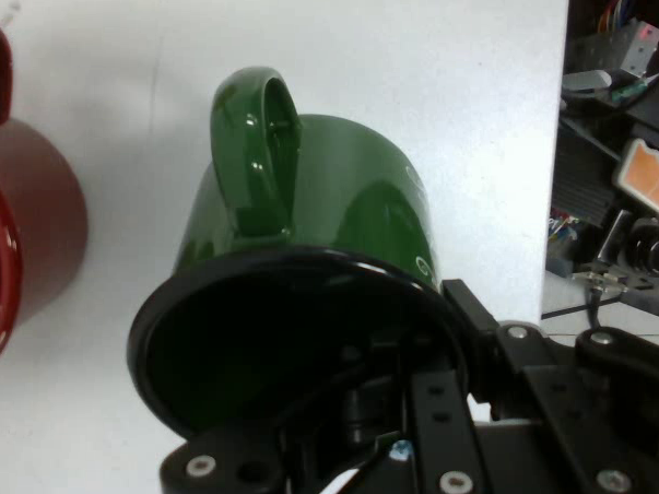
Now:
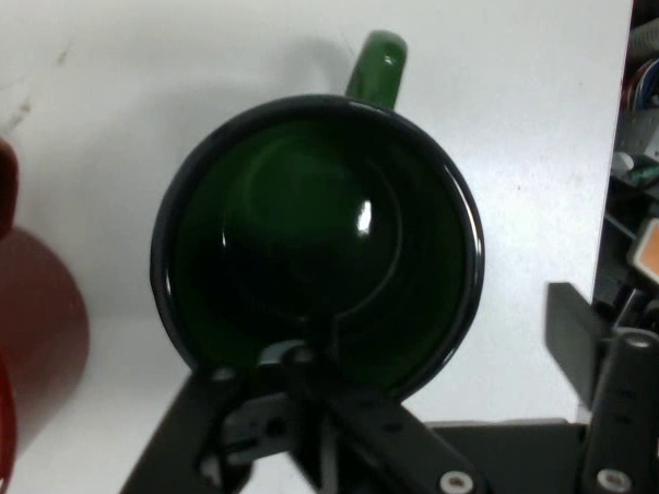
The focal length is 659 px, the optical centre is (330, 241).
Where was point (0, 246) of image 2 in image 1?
[0, 130]
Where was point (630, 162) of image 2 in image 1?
[608, 79]
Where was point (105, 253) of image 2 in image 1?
[98, 143]
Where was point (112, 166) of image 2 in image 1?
[98, 59]
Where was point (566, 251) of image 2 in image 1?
[529, 124]
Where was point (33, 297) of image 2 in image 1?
[33, 171]
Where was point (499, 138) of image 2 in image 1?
[461, 17]
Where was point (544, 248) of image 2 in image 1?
[508, 122]
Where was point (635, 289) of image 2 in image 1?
[622, 209]
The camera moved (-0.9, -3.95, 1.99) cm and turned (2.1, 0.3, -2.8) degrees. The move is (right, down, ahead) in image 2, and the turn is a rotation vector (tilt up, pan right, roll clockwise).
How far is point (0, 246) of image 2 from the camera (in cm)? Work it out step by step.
Same point in image 1: (0, 130)
Lens distortion: small
Corrected for the turn = (0, 130) rotated by (-2.1, -0.3, 2.8) degrees = (3, 138)
Shift in y = 138 - 246 = -108 px
Pixels from centre = 138 - 241 = -103 px
Depth = (focal length · move down - pixels from centre · move ahead) / shift = (659 · (-3.95) - (-103) · 1.99) / (-108) = (-2603.05 - (-204.97)) / (-108) = -2398.08 / (-108) = 22.2 cm
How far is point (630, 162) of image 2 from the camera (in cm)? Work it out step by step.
Same point in image 1: (608, 79)
Lens distortion: small
Corrected for the turn = (608, 79) rotated by (-2.1, -0.3, 2.8) degrees = (609, 118)
Shift in y = 118 - 162 = -44 px
Pixels from centre = 118 - 241 = -123 px
Depth = (focal length · move down - pixels from centre · move ahead) / shift = (659 · (-3.95) - (-123) · 1.99) / (-44) = (-2603.05 - (-244.77)) / (-44) = -2358.28 / (-44) = 53.6 cm
